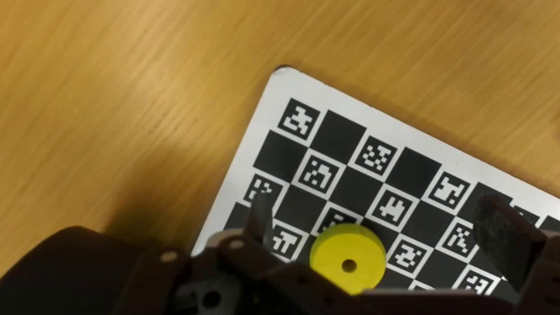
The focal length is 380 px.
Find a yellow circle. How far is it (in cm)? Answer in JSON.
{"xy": [349, 256], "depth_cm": 18.1}
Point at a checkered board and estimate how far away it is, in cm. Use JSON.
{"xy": [349, 168], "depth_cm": 17.9}
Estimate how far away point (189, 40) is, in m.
0.17
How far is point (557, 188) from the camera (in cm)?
18.8
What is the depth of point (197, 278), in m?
0.11
